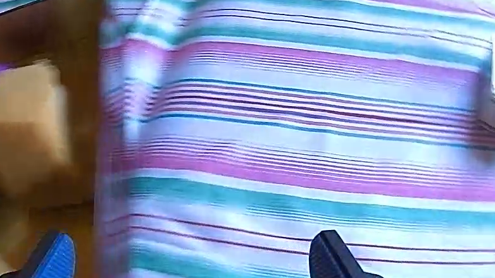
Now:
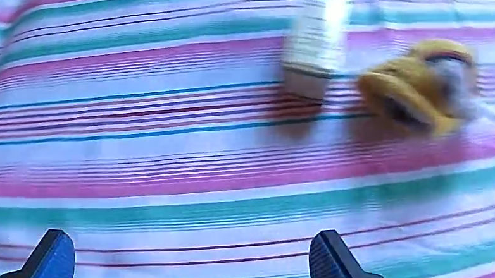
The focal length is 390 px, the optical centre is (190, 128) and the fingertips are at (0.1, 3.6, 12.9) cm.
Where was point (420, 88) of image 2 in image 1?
out of view
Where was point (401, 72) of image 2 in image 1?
out of view
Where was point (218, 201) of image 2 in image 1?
[431, 208]
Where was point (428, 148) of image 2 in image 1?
out of view
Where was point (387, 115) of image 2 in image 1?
out of view
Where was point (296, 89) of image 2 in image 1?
[489, 120]
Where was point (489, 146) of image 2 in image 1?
out of view
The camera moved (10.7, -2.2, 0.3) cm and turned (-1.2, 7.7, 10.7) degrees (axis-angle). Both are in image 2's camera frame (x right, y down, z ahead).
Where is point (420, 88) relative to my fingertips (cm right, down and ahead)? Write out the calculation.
Match in image 1: out of view, so can't triangulate
Depth by eye ≈ 18.3 cm
Right of the camera ≈ 12.4 cm
Down from the camera ≈ -2.2 cm
From the fingertips = (right, down, depth) − fingertips = (12.4, -2.2, 18.3) − (0.1, 3.6, 12.9) = (12.3, -5.8, 5.4) cm
Would the fingertips close on that exact spot? no
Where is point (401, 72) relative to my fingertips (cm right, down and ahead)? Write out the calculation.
Match in image 1: out of view, so can't triangulate
Depth by eye ≈ 19.6 cm
Right of the camera ≈ 12.0 cm
Down from the camera ≈ -3.2 cm
From the fingertips = (right, down, depth) − fingertips = (12.0, -3.2, 19.6) − (0.1, 3.6, 12.9) = (11.9, -6.8, 6.7) cm
Would the fingertips close on that exact spot? no
